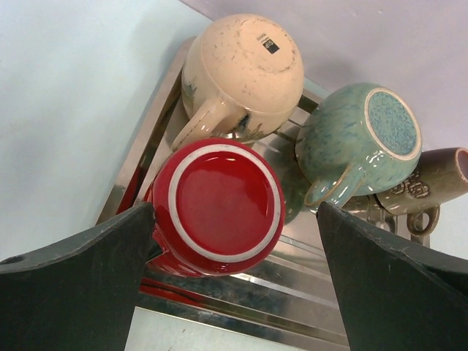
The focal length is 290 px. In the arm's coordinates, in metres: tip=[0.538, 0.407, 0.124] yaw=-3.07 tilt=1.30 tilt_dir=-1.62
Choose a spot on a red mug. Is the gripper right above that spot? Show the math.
Red mug: pixel (215, 194)
Where the gripper would land: (225, 216)
Gap right in the picture ~ -0.006 m
Gap up in the picture ~ 0.011 m
Picture right, in the arm's axes = (cos(yaw), sin(yaw)) = (cos(-3.07), sin(-3.07)) = (-0.997, -0.072)
Picture up, in the arm's axes = (-sin(yaw), cos(yaw)) = (0.072, -0.997)
Move = gap right * picture right + gap up * picture up = -0.006 * (-0.997, -0.072) + 0.011 * (0.072, -0.997) = (0.007, -0.011) m
Target = tip + move = (0.538, 0.407) + (0.007, -0.011) = (0.545, 0.396) m
Distance to move = sqrt(0.007**2 + (-0.011)**2) = 0.013 m
Lined up (within 0.02 m)? 0.013 < 0.02, so yes
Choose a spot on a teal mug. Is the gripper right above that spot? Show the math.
Teal mug: pixel (358, 144)
Where the gripper would land: (225, 216)
Gap right in the picture ~ 0.119 m
Gap up in the picture ~ 0.073 m
Picture right, in the arm's axes = (cos(yaw), sin(yaw)) = (cos(-3.07), sin(-3.07)) = (-0.997, -0.072)
Picture up, in the arm's axes = (-sin(yaw), cos(yaw)) = (0.072, -0.997)
Move = gap right * picture right + gap up * picture up = 0.119 * (-0.997, -0.072) + 0.073 * (0.072, -0.997) = (-0.113, -0.081) m
Target = tip + move = (0.538, 0.407) + (-0.113, -0.081) = (0.425, 0.326) m
Distance to move = sqrt((-0.113)**2 + (-0.081)**2) = 0.139 m
Lined up (within 0.02 m)? 0.139 >= 0.02, so no
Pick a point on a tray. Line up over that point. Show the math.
Tray: pixel (281, 301)
Where the gripper would land: (225, 216)
Gap right in the picture ~ 0.085 m
Gap up in the picture ~ -0.048 m
Picture right, in the arm's axes = (cos(yaw), sin(yaw)) = (cos(-3.07), sin(-3.07)) = (-0.997, -0.072)
Picture up, in the arm's axes = (-sin(yaw), cos(yaw)) = (0.072, -0.997)
Move = gap right * picture right + gap up * picture up = 0.085 * (-0.997, -0.072) + (-0.048) * (0.072, -0.997) = (-0.088, 0.042) m
Target = tip + move = (0.538, 0.407) + (-0.088, 0.042) = (0.450, 0.449) m
Distance to move = sqrt((-0.088)**2 + 0.042**2) = 0.098 m
Lined up before the move (within 0.02 m)? 0.098 >= 0.02, so no
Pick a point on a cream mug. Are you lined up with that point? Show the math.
Cream mug: pixel (243, 71)
Where the gripper would land: (225, 216)
Gap right in the picture ~ 0.010 m
Gap up in the picture ~ 0.104 m
Picture right, in the arm's axes = (cos(yaw), sin(yaw)) = (cos(-3.07), sin(-3.07)) = (-0.997, -0.072)
Picture up, in the arm's axes = (-sin(yaw), cos(yaw)) = (0.072, -0.997)
Move = gap right * picture right + gap up * picture up = 0.010 * (-0.997, -0.072) + 0.104 * (0.072, -0.997) = (-0.002, -0.104) m
Target = tip + move = (0.538, 0.407) + (-0.002, -0.104) = (0.536, 0.303) m
Distance to move = sqrt((-0.002)**2 + (-0.104)**2) = 0.104 m
Lined up (within 0.02 m)? 0.104 >= 0.02, so no
